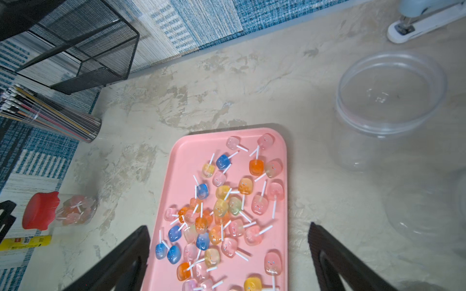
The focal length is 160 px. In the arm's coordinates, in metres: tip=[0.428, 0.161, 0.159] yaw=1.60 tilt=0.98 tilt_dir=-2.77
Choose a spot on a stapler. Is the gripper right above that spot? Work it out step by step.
Stapler: at (408, 29)
Spot straight below the gripper: (280, 231)
Offset right in the picture ~ 0.191 m
Offset up in the picture ~ 0.221 m
Picture right, in the arm's axes = (cos(yaw), sin(yaw)) = (cos(1.60), sin(1.60)) = (-0.029, 1.000)
Picture up, in the arm's axes = (-sin(yaw), cos(yaw)) = (-1.000, -0.029)
Move = offset right * picture right + offset up * picture up = 0.191 * (-0.029, 1.000) + 0.221 * (-1.000, -0.029) = (-0.227, 0.185) m
Goal = tip + move = (0.428, 0.161) + (-0.227, 0.185) = (0.201, 0.346) m
Length of the move = sqrt((-0.227)**2 + 0.185**2) = 0.293 m
Lined up (within 0.02 m)? 0.293 >= 0.02, so no
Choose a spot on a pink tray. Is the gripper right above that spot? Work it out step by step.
Pink tray: at (193, 149)
Spot straight below the gripper: (280, 231)
Offset right in the picture ~ -0.150 m
Offset up in the picture ~ 0.131 m
Picture right, in the arm's axes = (cos(yaw), sin(yaw)) = (cos(1.60), sin(1.60)) = (-0.029, 1.000)
Picture up, in the arm's axes = (-sin(yaw), cos(yaw)) = (-1.000, -0.029)
Move = offset right * picture right + offset up * picture up = -0.150 * (-0.029, 1.000) + 0.131 * (-1.000, -0.029) = (-0.127, -0.154) m
Goal = tip + move = (0.428, 0.161) + (-0.127, -0.154) = (0.301, 0.007) m
Length of the move = sqrt((-0.127)**2 + (-0.154)**2) = 0.200 m
Lined up (within 0.02 m)? 0.200 >= 0.02, so no
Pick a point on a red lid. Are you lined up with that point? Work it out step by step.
Red lid: at (39, 212)
Spot straight below the gripper: (280, 231)
Offset right in the picture ~ -0.441 m
Offset up in the picture ~ 0.023 m
Picture right, in the arm's axes = (cos(yaw), sin(yaw)) = (cos(1.60), sin(1.60)) = (-0.029, 1.000)
Picture up, in the arm's axes = (-sin(yaw), cos(yaw)) = (-1.000, -0.029)
Move = offset right * picture right + offset up * picture up = -0.441 * (-0.029, 1.000) + 0.023 * (-1.000, -0.029) = (-0.010, -0.442) m
Goal = tip + move = (0.428, 0.161) + (-0.010, -0.442) = (0.418, -0.281) m
Length of the move = sqrt((-0.010)**2 + (-0.442)**2) = 0.442 m
Lined up (within 0.02 m)? 0.442 >= 0.02, so no
